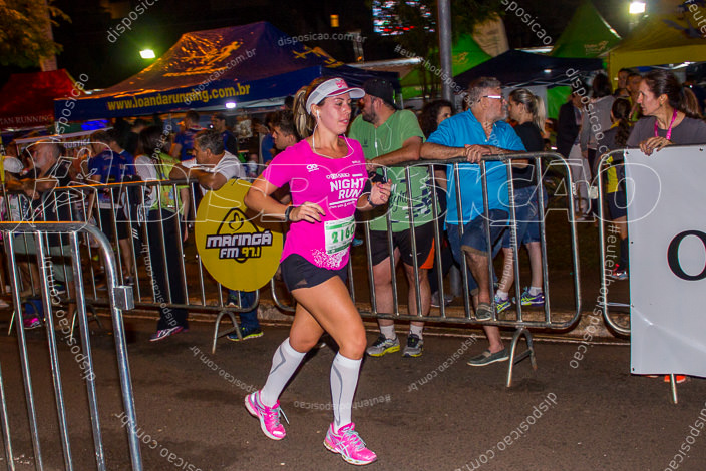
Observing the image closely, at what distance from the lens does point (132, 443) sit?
9.73ft

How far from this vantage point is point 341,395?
4.02 metres

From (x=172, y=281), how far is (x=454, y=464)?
3772mm

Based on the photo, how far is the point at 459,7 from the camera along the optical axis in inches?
726

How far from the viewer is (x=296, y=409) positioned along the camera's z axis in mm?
4832

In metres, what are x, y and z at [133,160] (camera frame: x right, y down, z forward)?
(-2.26, -0.77, 7.55)

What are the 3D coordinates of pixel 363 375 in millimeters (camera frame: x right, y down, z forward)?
(75, 1018, 5404)

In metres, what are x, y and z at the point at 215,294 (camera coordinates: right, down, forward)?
(-1.51, 0.64, 8.05)

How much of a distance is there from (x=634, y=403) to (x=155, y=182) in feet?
14.2

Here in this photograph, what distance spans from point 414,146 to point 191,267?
5540mm

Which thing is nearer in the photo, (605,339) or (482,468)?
(482,468)

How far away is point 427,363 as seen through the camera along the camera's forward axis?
5614 mm

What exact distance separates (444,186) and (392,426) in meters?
2.38

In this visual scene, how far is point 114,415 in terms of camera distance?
16.0 ft

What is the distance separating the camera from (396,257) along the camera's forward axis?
21.5 feet

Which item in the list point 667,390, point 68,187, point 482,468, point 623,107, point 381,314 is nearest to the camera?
point 482,468

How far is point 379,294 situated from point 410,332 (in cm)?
39

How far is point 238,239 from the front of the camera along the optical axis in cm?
632

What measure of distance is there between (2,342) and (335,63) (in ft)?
22.6

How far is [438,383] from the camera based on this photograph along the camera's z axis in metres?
5.17

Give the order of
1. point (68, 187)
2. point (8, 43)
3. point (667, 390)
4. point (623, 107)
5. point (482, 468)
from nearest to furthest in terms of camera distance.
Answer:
point (482, 468) < point (667, 390) < point (68, 187) < point (623, 107) < point (8, 43)

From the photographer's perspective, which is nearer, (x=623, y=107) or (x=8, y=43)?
(x=623, y=107)
